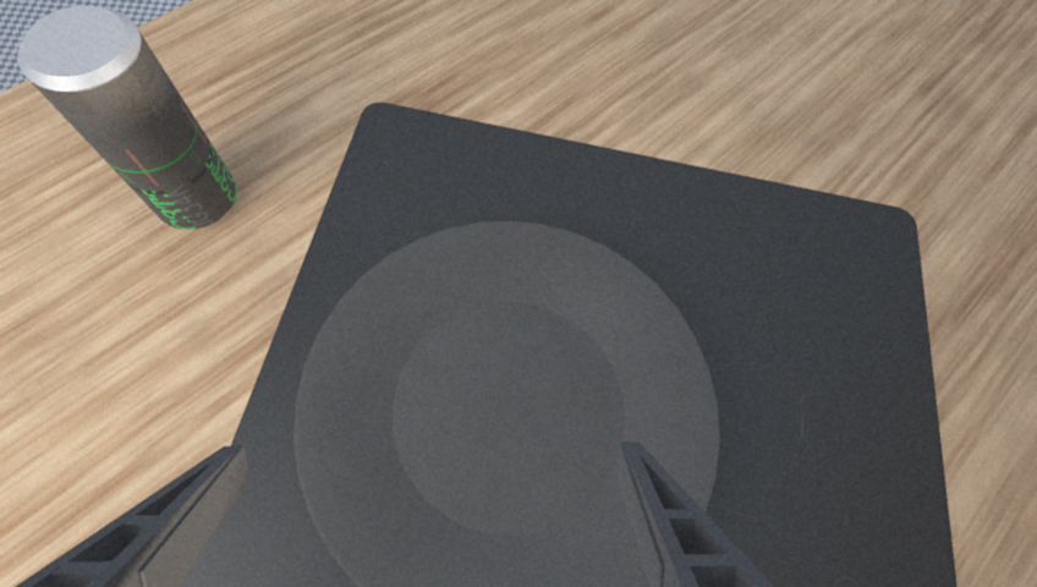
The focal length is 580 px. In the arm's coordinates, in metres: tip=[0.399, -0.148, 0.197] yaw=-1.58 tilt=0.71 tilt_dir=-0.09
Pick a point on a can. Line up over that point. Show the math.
Can: at (129, 113)
Where the gripper would land if it went straight down: (455, 512)
Error right in the image ~ -0.164 m
Error up in the image ~ 0.181 m
Image right, in the arm's axes = (cos(yaw), sin(yaw)) = (cos(-1.58), sin(-1.58)) = (-0.009, -1.000)
Image up, in the arm's axes = (-sin(yaw), cos(yaw)) = (1.000, -0.009)
Move = error right * image right + error up * image up = -0.164 * (-0.009, -1.000) + 0.181 * (1.000, -0.009) = (0.182, 0.162) m
New position = tip + move = (0.399, -0.148) + (0.182, 0.162) = (0.581, 0.014) m
Length of the move = sqrt(0.182**2 + 0.162**2) = 0.244 m
Lined up already (within 0.02 m)? 0.244 >= 0.02, so no
